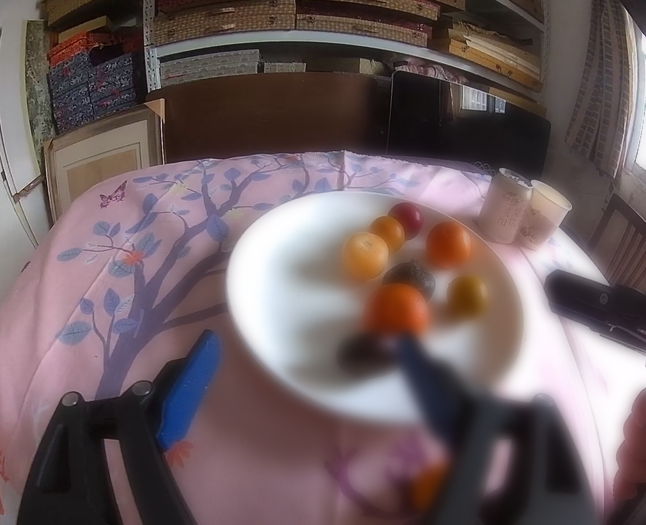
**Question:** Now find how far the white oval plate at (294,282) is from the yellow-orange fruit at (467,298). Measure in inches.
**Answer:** 5.7 inches

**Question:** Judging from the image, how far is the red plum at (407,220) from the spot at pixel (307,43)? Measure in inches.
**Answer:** Just about 39.4 inches.

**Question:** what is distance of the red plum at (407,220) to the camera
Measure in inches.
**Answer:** The red plum at (407,220) sits about 10.6 inches away.

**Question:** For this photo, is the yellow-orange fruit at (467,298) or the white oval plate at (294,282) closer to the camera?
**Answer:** The yellow-orange fruit is closest.

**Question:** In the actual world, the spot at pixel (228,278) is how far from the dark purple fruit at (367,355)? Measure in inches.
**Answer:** 4.4 inches or so.

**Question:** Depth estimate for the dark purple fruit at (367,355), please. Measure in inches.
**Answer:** Its depth is about 5.8 inches.

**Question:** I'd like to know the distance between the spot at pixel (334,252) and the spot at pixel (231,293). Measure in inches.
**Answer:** Best guess: 4.7 inches.

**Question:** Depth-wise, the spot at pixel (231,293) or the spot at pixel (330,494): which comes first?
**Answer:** Going with the spot at pixel (330,494).

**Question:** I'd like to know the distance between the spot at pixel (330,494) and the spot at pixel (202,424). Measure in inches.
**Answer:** Straight line: 3.6 inches.

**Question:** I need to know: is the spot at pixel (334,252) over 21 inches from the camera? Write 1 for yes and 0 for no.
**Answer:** 0

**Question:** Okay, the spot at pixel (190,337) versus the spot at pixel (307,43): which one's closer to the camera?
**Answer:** The spot at pixel (190,337), I think.

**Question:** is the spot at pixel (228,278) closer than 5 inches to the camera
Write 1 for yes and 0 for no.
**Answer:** 0

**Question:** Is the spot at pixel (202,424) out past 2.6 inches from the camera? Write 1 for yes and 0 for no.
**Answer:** 1

